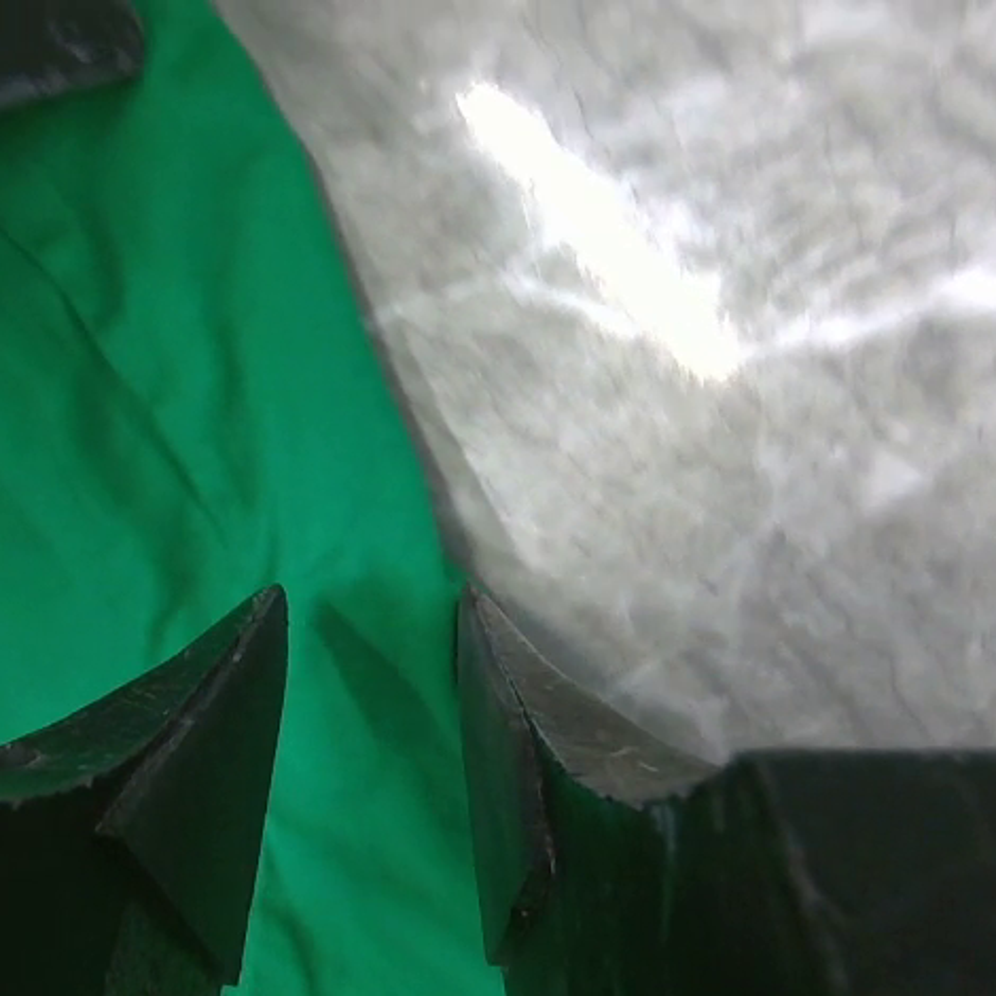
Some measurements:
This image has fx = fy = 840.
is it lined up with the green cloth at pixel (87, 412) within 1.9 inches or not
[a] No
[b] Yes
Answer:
a
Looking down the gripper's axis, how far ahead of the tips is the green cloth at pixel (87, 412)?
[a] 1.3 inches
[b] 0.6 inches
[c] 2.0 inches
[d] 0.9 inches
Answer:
c
